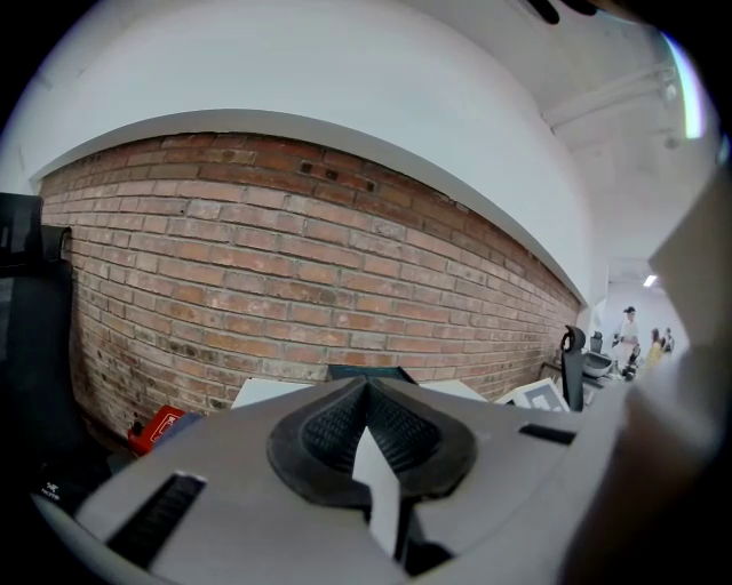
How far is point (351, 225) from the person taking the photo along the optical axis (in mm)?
475

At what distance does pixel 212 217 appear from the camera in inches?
14.22

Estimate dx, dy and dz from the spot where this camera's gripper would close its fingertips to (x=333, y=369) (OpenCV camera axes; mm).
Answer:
(-105, 173, 367)

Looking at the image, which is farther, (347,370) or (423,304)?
(423,304)

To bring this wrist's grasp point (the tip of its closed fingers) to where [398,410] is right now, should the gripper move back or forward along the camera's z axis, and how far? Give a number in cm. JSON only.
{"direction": "back", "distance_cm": 3.5}

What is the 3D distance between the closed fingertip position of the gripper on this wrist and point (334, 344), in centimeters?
41.1

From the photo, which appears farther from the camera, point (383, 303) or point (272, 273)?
point (383, 303)

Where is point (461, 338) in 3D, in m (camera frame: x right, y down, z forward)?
(0.391, 0.190, 0.646)

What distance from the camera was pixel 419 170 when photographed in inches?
16.60

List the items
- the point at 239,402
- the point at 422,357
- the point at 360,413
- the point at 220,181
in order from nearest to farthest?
1. the point at 360,413
2. the point at 239,402
3. the point at 220,181
4. the point at 422,357

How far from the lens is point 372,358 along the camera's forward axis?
0.535 meters

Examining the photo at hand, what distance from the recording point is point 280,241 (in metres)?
0.425

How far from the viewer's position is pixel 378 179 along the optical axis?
0.481 metres

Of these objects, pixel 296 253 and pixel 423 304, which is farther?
pixel 423 304

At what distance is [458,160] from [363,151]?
10.66 inches

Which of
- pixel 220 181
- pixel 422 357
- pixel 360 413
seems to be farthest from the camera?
pixel 422 357

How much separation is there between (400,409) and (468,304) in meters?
0.688

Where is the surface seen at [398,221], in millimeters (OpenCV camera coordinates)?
(101, -227, 515)

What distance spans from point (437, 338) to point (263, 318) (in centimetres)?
58.4

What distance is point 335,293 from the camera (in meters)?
0.481

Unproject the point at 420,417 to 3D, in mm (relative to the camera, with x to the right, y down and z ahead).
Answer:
(23, 53, 62)

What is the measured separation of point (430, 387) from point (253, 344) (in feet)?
2.048

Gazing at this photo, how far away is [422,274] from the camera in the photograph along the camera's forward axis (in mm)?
558

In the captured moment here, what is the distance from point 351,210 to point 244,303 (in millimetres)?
398

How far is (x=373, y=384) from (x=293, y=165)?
1.863 ft

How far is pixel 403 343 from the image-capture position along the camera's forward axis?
0.563m

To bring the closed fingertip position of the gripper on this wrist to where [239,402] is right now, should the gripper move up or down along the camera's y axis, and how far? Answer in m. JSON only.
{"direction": "down", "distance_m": 0.210}
